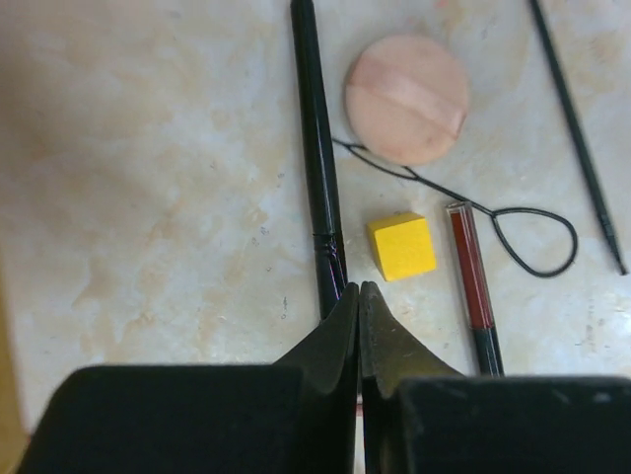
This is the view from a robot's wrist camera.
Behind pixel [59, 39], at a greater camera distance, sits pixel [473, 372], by 1.2 in.
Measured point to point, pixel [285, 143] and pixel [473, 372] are 6.3 in apart.
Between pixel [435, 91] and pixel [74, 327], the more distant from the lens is pixel [74, 327].
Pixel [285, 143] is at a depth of 8.2 in.
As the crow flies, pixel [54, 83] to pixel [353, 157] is 5.4 in.
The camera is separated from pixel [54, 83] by 7.9 in.
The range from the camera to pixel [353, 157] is 8.2 in.
